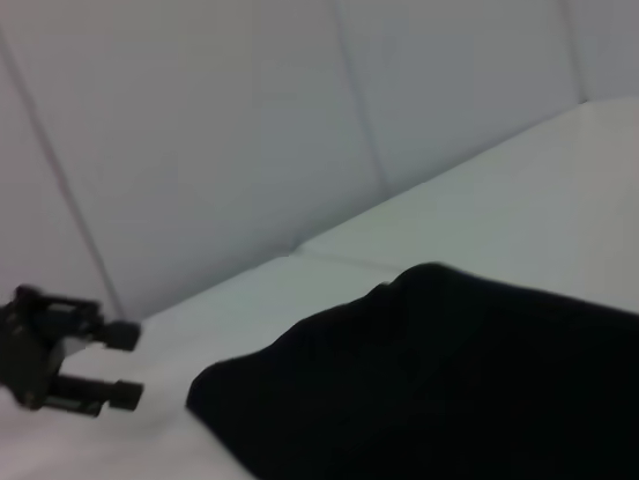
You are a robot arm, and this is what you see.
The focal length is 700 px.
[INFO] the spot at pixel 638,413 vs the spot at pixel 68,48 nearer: the spot at pixel 638,413
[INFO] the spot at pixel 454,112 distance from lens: 103.6 cm
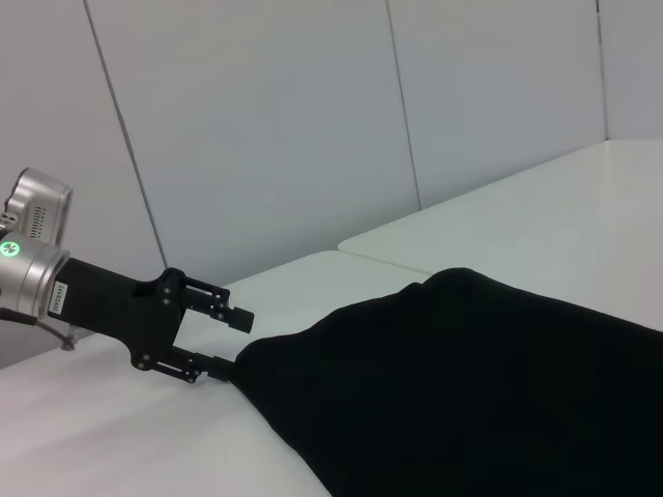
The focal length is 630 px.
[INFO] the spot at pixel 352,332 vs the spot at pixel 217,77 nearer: the spot at pixel 352,332
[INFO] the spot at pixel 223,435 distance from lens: 46.1 cm
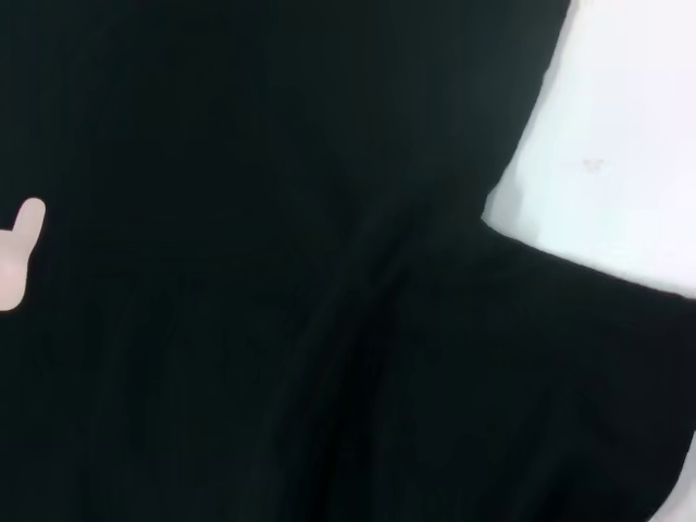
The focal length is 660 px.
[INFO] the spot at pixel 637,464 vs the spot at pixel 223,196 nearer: the spot at pixel 637,464
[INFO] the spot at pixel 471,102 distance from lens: 24.1 cm
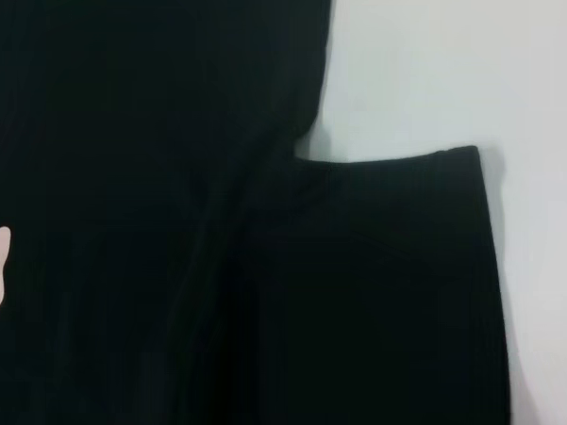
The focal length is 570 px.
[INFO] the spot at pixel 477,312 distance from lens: 21.1 cm
